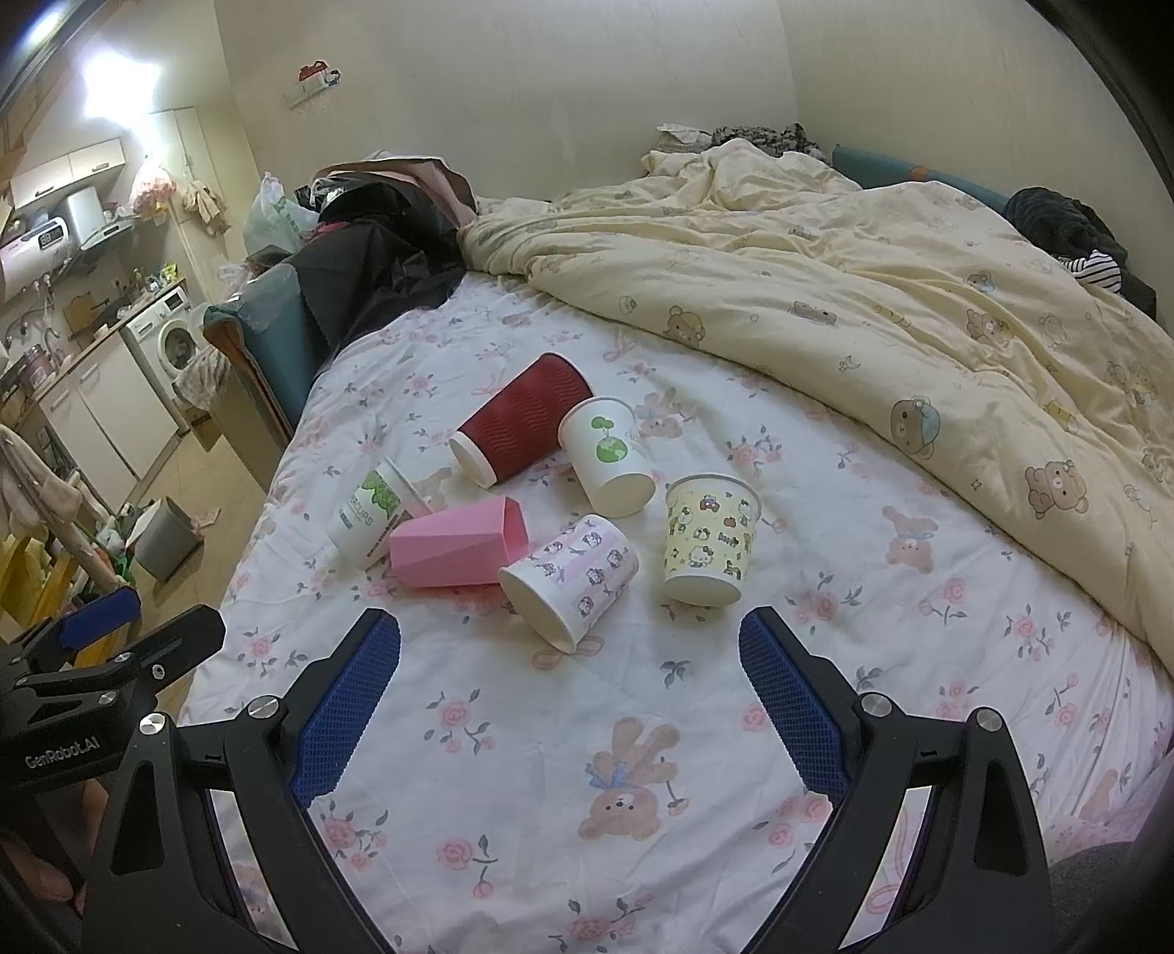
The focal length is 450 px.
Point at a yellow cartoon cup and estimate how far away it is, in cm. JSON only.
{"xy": [710, 540], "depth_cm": 26.8}
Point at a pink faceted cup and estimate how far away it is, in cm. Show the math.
Location: (458, 546)
Edge pixels: (447, 508), (469, 586)
Size in pixels = √((469 - 447)² + (586 - 508)²) = 81 px
Real size ≈ 5.8 cm
Distance from the camera = focal length × real size / size in pixels = 450 × 5.8 / 81 = 32.2 cm
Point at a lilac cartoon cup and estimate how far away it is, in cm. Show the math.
Location: (569, 581)
Edge pixels: (551, 542), (598, 617)
Size in pixels = √((598 - 551)² + (617 - 542)²) = 89 px
Real size ≈ 5.5 cm
Distance from the camera = focal length × real size / size in pixels = 450 × 5.5 / 89 = 27.8 cm
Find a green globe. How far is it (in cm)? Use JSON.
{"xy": [607, 453], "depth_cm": 34.4}
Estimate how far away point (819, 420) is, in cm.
37.9
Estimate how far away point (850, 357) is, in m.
0.35
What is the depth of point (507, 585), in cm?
28.6
